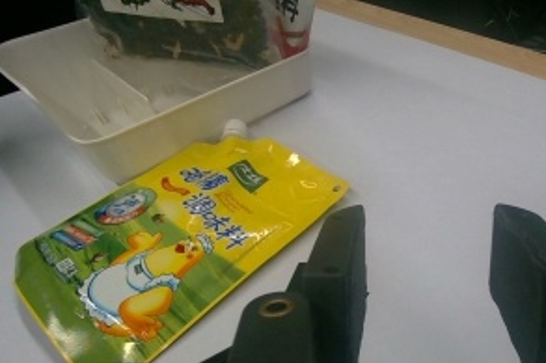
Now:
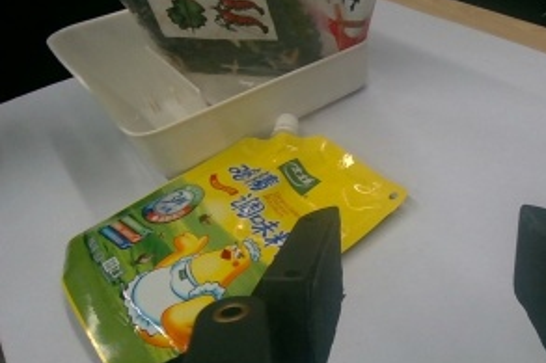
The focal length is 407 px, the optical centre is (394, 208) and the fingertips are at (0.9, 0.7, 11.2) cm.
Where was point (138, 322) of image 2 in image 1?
[95, 315]
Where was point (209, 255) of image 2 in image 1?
[163, 250]
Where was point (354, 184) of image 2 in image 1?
[300, 180]
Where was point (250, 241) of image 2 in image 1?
[203, 235]
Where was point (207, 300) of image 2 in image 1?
[165, 291]
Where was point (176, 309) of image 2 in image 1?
[132, 301]
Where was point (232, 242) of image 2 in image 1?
[185, 237]
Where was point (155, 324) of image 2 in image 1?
[112, 316]
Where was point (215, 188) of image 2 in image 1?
[167, 190]
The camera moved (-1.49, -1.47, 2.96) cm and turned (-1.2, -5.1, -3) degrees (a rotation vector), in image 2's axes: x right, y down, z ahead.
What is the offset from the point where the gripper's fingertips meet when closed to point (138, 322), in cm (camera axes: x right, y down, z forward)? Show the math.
Same point in image 1: (95, 315)
Lens distortion: small
With the camera's turn undone = (95, 315) rotated by (1.2, 5.1, 3) degrees = (144, 286)
Shift in y = 286 − 322 = -36 px
Pixels from centre = 286 − 208 = 78 px
Depth = (focal length × move down − pixels from centre × move ahead) / shift = (407 × (-1.47) − 78 × 2.96) / (-36) = (-598.29 − 230.88) / (-36) = -829.17 / (-36) = 23.0 cm
Right of the camera ≈ -14.6 cm
Down from the camera ≈ 6.6 cm
From the fingertips = (right, down, depth) − fingertips = (-14.6, 6.6, 23.0) − (0.9, 0.7, 11.2) = (-15.5, 5.9, 11.8) cm
Between the fingers? no
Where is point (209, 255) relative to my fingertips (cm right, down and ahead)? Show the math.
Same point in image 1: (163, 250)
Lens distortion: small
With the camera's turn undone = (163, 250) rotated by (1.2, 5.1, 3) degrees = (207, 229)
Shift in y = 229 − 255 = -26 px
Pixels from centre = 229 − 208 = 21 px
Depth = (focal length × move down − pixels from centre × move ahead) / shift = (407 × (-1.47) − 21 × 2.96) / (-26) = (-598.29 − 62.16) / (-26) = -660.45 / (-26) = 25.4 cm
Right of the camera = (x − centre x) × depth / focal length = (209 − 394) × 25.4 / 407 = -11.5 cm
Down from the camera = (y − centre y) × depth / focal length = (255 − 208) × 25.4 / 407 = 2.9 cm
From the fingertips = (right, down, depth) − fingertips = (-11.5, 2.9, 25.4) − (0.9, 0.7, 11.2) = (-12.4, 2.2, 14.2) cm
Between the fingers? no
